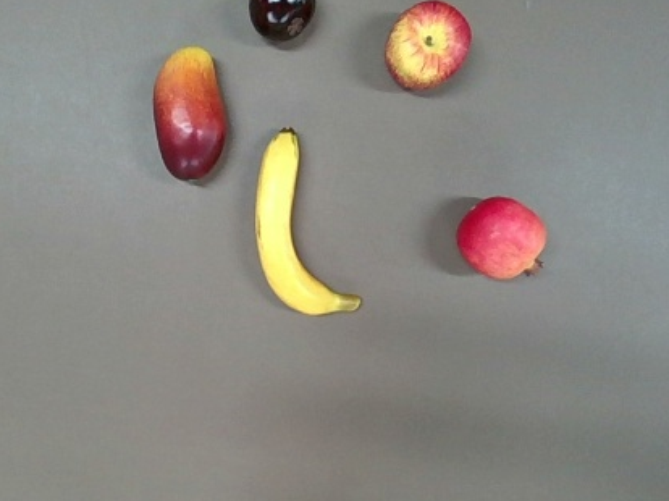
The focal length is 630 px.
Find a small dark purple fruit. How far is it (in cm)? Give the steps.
Pixel: (285, 5)
Edge pixels: (249, 5), (314, 5)
Size in the image = 314 - 249 = 65 px
Real size: about 5.9 cm
Distance from the camera = focal length * real size / size in the image = 630 * 5.9 / 65 = 57.2 cm
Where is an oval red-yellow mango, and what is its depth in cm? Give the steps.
Pixel: (189, 110)
Edge pixels: (180, 49), (201, 180)
Size in the image = sqrt((201 - 180)^2 + (180 - 49)^2) = 133 px
Real size: about 12.1 cm
Distance from the camera = focal length * real size / size in the image = 630 * 12.1 / 133 = 57.3 cm
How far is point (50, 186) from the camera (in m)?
0.65
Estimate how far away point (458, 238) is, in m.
0.61
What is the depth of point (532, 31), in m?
0.60
